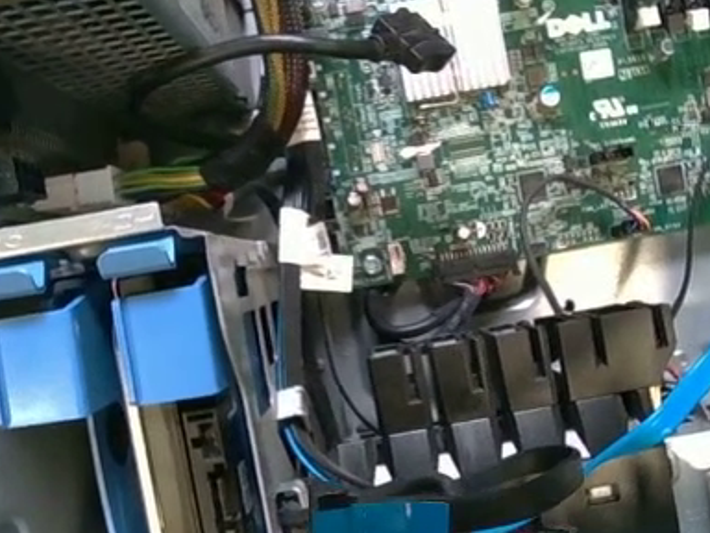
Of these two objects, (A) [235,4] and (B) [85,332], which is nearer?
(B) [85,332]

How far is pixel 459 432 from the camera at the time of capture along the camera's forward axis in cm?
23.4

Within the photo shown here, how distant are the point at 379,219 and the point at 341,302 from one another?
40 mm

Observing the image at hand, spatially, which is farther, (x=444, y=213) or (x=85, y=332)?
(x=444, y=213)

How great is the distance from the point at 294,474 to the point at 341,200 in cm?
12.0

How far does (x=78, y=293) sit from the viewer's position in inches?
7.25

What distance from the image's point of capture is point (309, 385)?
0.883ft

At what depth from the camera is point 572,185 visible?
30.7 cm

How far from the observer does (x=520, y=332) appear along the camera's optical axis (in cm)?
23.6

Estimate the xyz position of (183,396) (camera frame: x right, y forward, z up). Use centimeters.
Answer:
(-4.1, 17.5, -3.1)

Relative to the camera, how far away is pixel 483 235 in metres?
0.310

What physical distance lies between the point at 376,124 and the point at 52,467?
181 millimetres

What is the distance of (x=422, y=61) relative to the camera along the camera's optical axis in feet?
0.778

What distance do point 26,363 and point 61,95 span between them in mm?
102

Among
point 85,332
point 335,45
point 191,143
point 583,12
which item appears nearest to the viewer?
point 85,332

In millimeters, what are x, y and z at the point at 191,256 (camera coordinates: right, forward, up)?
(-40, 182, 2)

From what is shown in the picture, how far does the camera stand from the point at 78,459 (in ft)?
0.757

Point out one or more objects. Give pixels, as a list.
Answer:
- blue connector (378,526)
